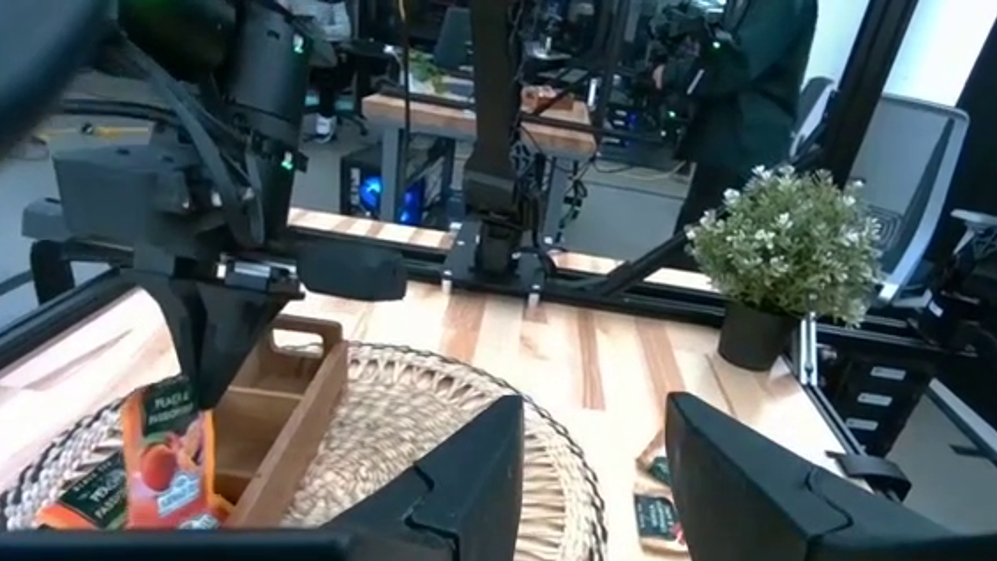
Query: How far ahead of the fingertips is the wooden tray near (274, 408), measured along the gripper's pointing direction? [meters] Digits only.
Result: 0.253
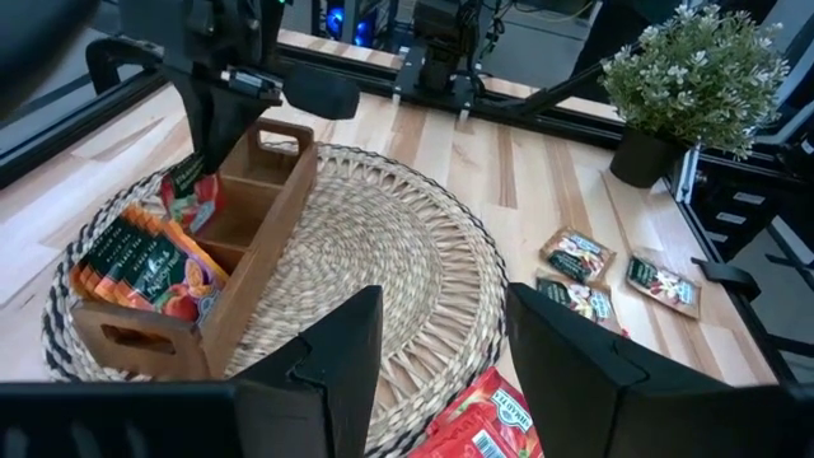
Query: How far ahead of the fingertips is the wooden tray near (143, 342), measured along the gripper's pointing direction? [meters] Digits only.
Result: 0.116
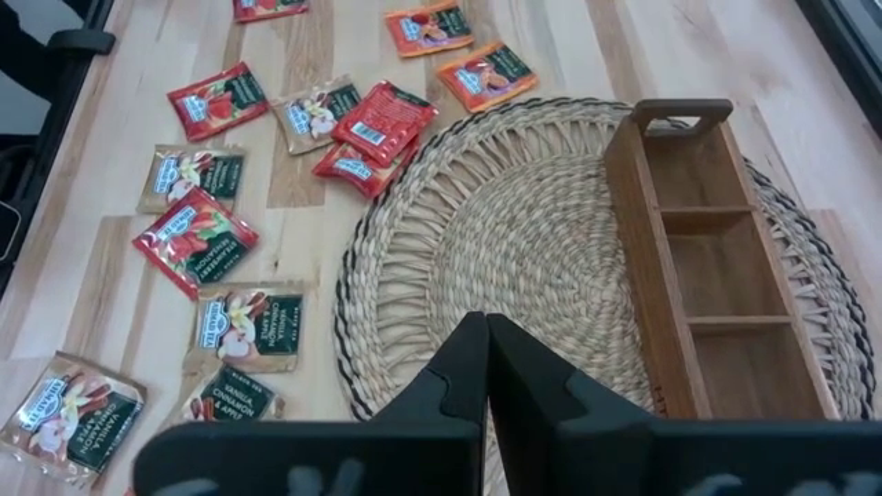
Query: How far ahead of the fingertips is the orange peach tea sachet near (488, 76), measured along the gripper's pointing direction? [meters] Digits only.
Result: 0.355
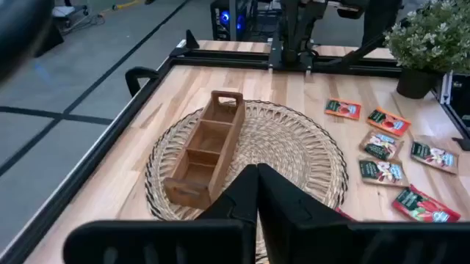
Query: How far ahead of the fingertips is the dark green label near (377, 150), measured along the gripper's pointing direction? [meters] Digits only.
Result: 0.330
